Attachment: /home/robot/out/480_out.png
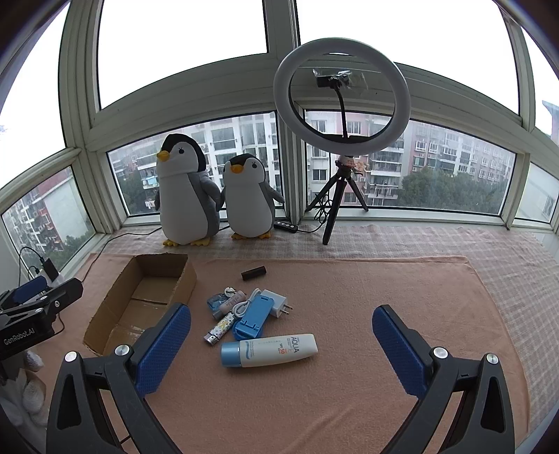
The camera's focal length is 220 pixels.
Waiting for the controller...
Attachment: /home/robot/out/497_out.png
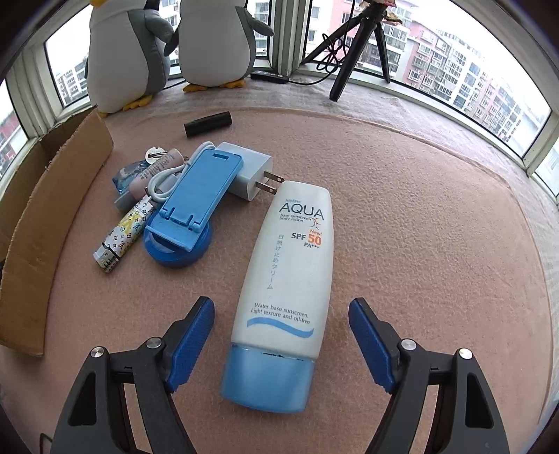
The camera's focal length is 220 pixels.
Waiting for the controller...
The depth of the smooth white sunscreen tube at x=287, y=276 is 10.6 cm.
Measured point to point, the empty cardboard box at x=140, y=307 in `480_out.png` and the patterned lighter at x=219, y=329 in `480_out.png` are 20.4 cm apart.
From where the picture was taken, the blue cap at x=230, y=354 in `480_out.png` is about 27.8 cm away.
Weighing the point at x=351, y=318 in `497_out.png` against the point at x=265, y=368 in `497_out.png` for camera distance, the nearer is the point at x=265, y=368 in `497_out.png`.
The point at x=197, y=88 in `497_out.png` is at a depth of 26.8 cm.
